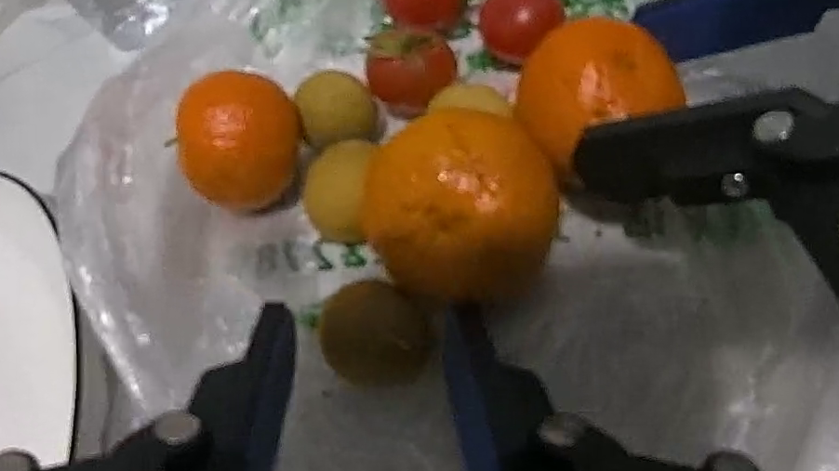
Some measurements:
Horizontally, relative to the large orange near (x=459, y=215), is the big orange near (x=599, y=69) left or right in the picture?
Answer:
Right
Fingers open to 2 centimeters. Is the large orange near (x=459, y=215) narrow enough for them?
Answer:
No
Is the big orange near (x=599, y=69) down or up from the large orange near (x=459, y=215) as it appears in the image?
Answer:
Up
